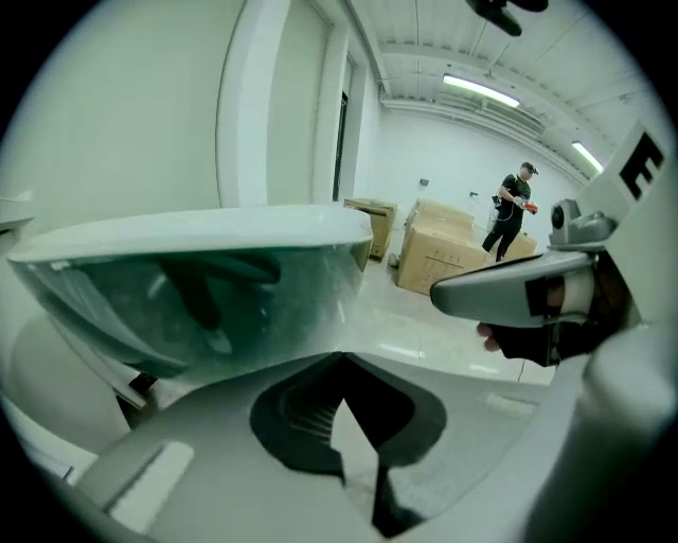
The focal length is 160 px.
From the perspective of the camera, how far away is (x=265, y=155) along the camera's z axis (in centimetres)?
71.4

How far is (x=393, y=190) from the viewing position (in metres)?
3.098

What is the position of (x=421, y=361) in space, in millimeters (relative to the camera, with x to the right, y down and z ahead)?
(390, 422, 675)

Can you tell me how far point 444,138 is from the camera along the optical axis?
231.9cm

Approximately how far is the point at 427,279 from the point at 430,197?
2830 millimetres

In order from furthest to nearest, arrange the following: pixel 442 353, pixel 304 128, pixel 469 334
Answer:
pixel 304 128 → pixel 469 334 → pixel 442 353

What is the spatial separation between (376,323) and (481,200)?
3826 mm

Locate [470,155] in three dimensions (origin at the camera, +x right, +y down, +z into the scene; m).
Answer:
(2.681, -2.448, 2.297)

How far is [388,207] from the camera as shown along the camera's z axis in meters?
1.301

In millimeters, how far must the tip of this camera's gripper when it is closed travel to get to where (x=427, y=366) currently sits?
776

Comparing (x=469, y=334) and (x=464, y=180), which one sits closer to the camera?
(x=469, y=334)

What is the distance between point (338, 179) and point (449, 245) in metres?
1.828

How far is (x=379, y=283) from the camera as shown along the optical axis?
1.233 metres

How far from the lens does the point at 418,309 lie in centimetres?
100.8

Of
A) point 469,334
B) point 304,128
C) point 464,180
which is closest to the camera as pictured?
point 469,334

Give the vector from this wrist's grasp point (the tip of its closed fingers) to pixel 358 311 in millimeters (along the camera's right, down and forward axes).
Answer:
(100, 171, 838)

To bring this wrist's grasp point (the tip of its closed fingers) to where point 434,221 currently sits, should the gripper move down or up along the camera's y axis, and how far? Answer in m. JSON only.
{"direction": "up", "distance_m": 0.496}

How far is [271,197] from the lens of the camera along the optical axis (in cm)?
104.7

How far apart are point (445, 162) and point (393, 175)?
1139 mm

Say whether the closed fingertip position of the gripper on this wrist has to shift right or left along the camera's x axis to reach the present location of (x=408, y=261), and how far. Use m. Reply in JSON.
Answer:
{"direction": "right", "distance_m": 0.474}

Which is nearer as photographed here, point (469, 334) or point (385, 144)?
point (469, 334)

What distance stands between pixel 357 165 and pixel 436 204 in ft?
4.310

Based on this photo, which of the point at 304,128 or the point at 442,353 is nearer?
the point at 442,353

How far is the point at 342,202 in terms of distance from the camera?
2.262m

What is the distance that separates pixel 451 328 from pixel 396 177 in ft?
10.472

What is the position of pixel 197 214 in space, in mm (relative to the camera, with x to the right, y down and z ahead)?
(-556, -231, 481)

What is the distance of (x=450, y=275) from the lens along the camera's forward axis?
3.284ft
